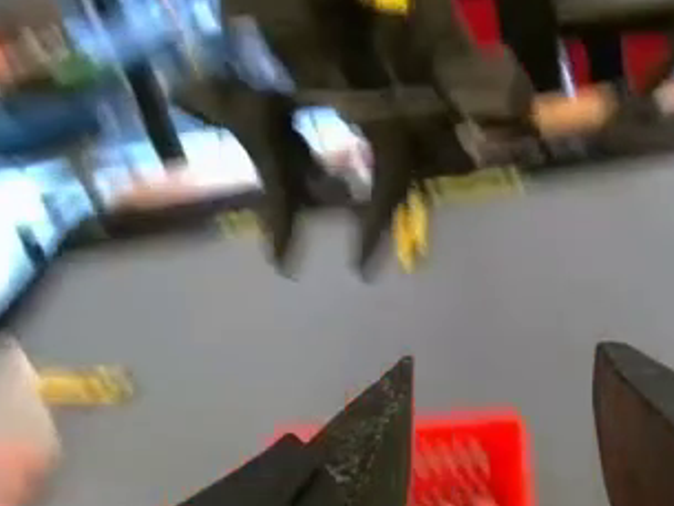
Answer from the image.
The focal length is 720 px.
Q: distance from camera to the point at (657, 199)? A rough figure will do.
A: 517 millimeters
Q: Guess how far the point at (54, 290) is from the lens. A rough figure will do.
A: 644 millimeters
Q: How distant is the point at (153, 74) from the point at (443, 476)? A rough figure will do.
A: 2159 millimeters
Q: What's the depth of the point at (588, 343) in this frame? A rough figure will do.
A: 408 millimeters
